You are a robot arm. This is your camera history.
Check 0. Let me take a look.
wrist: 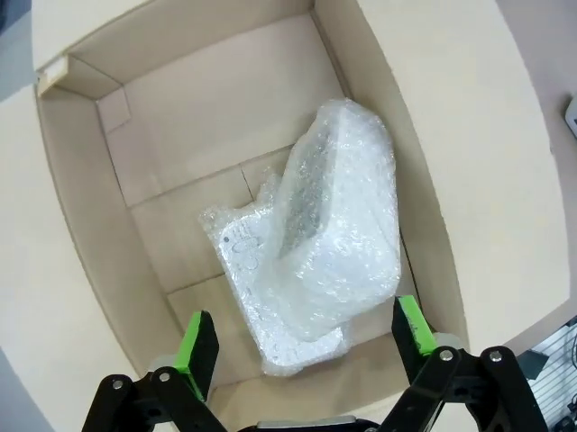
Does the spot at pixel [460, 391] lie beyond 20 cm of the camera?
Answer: no
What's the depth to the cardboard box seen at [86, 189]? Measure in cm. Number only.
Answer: 24.3
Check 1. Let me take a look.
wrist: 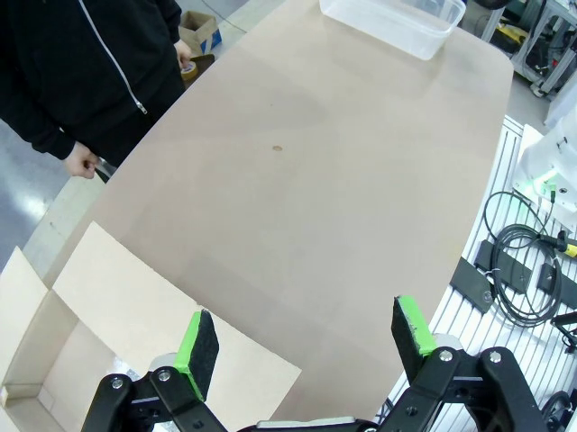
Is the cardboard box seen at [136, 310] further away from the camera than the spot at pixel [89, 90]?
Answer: no
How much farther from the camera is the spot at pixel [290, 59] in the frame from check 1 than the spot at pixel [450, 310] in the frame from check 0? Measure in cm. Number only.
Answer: 38.6
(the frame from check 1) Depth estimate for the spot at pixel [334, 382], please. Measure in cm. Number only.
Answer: 42.4
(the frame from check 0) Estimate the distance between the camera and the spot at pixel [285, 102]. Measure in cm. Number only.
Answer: 29.2
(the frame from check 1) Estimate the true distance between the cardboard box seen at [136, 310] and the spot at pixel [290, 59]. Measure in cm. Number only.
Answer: 55.5
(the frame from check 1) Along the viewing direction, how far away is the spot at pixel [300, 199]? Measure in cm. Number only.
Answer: 52.1
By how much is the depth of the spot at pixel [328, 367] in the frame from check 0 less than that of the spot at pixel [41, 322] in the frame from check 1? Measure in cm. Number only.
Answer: 7.6
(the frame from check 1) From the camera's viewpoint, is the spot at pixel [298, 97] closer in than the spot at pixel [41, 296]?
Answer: no
